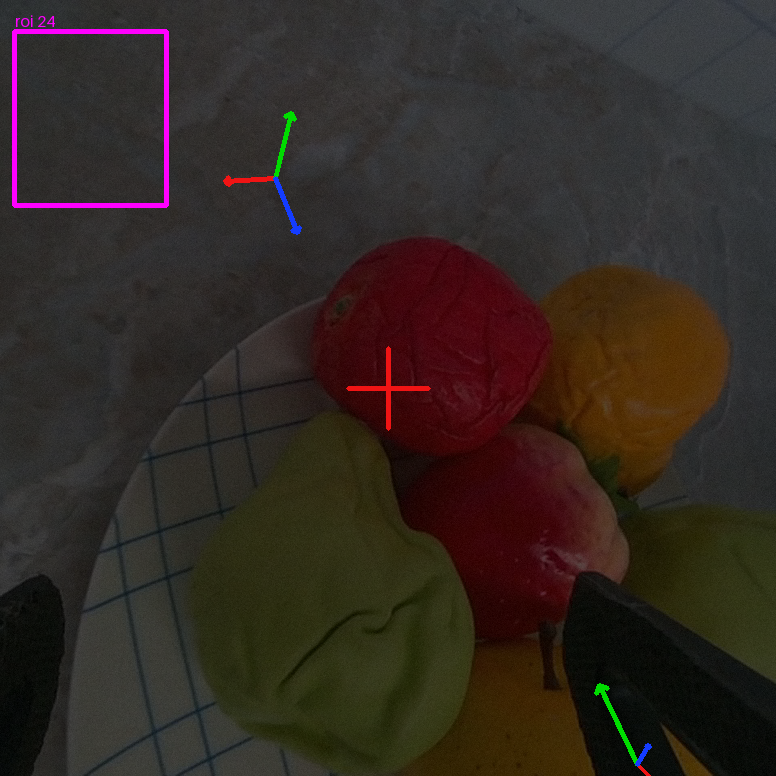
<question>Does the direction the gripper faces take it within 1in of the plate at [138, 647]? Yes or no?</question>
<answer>No.</answer>
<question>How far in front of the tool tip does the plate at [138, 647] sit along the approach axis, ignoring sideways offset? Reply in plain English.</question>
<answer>The gripper's remaining advance to be level with the plate at [138, 647] is 1.6in.</answer>
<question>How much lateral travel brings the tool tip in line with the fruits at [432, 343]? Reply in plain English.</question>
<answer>Centering the tool tip on the fruits at [432, 343] calls for a sideways translation of 1.2in to the right.</answer>
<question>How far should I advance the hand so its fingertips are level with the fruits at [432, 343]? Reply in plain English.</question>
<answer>Only counting the approach direction, the fruits at [432, 343] are forward of the fingertip plane by 3.1in.</answer>
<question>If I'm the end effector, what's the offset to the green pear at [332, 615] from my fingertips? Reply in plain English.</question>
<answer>Along the gripper's own axes, the green pear at [332, 615] is offset from the fingertips by 0.2in to the right, 1.0in down and 0.9in forward.</answer>
